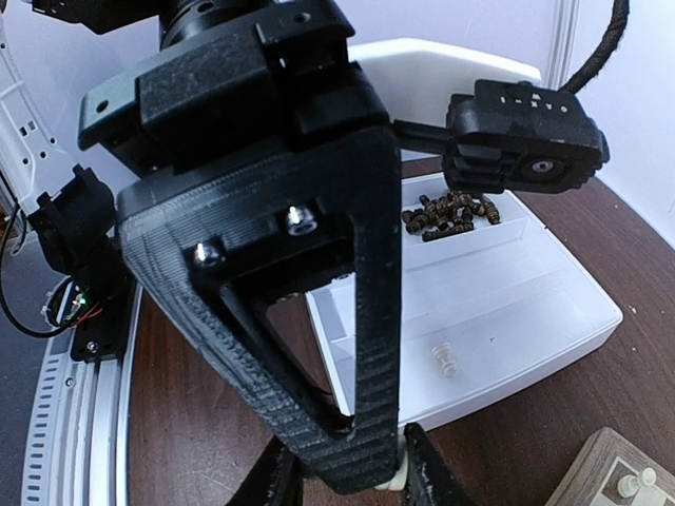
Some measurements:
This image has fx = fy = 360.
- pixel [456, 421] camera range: 25 cm.
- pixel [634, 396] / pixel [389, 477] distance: 32 cm.
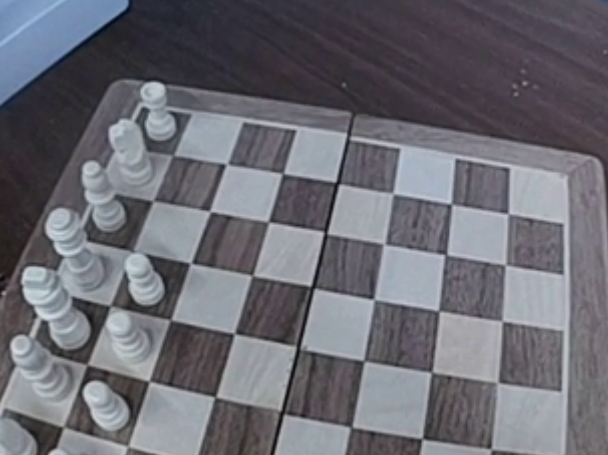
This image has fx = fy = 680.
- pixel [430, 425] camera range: 27 cm.
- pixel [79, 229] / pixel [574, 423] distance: 23 cm.
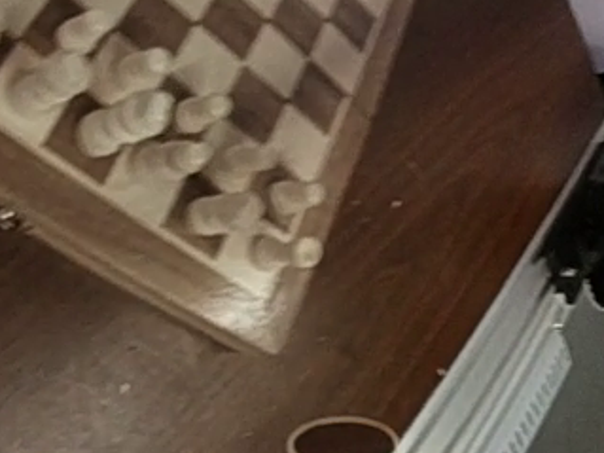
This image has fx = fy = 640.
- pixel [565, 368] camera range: 53 cm.
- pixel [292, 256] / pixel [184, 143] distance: 7 cm.
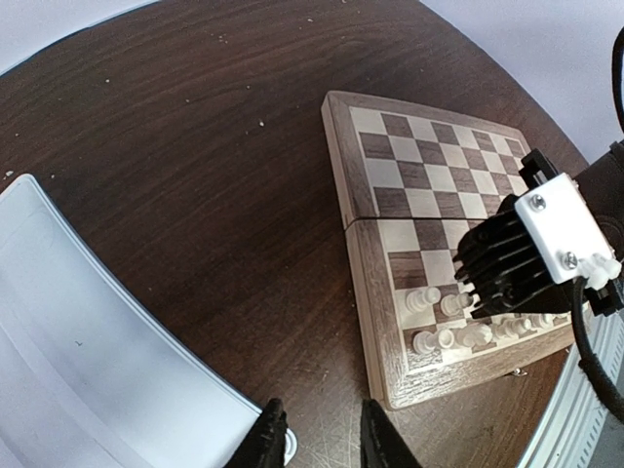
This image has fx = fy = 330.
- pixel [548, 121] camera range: 49 cm.
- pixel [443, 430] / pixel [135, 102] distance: 41 cm.
